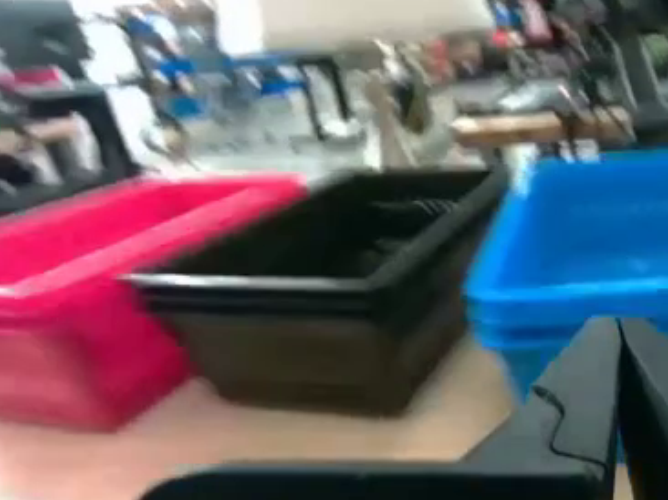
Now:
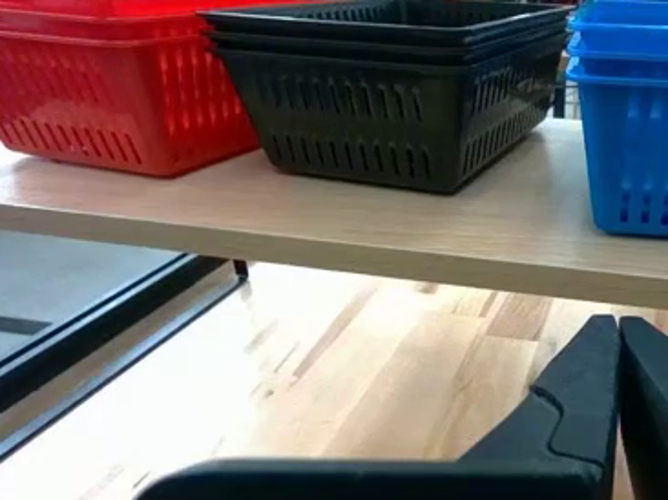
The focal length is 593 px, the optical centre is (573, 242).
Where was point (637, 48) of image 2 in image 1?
[548, 313]
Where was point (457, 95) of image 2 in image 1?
[387, 337]
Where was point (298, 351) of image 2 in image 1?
out of view
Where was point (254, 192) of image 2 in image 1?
[202, 441]
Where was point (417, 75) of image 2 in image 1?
[342, 326]
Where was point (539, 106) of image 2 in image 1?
hidden
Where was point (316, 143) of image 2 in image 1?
[260, 381]
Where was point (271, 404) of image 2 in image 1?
out of view
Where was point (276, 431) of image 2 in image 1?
out of view
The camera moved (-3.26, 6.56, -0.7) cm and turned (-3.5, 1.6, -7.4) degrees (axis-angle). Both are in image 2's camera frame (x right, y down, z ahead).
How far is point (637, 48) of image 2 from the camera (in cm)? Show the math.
In image 1: (548, 313)
Lens distortion: small
Corrected for the turn = (548, 313) rotated by (3.5, -1.6, 7.4) degrees = (525, 272)
Disparity in y = 272 - 48 = 224 px
Pixels from centre = 272 - 242 = 30 px
Depth = (focal length · move down - pixels from centre · move ahead) / disparity = (593 · 6.56 - 30 · (-0.7)) / 224 = (3890.08 - (-21)) / 224 = 3911.08 / 224 = 17.5 cm
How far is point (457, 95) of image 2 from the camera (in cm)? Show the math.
In image 1: (387, 337)
Lens distortion: small
Corrected for the turn = (387, 337) rotated by (3.5, -1.6, 7.4) degrees = (362, 275)
Disparity in y = 275 - 95 = 180 px
Pixels from centre = 275 - 242 = 33 px
Depth = (focal length · move down - pixels from centre · move ahead) / disparity = (593 · 6.56 - 33 · (-0.7)) / 180 = (3890.08 - (-23.1)) / 180 = 3913.18 / 180 = 21.7 cm
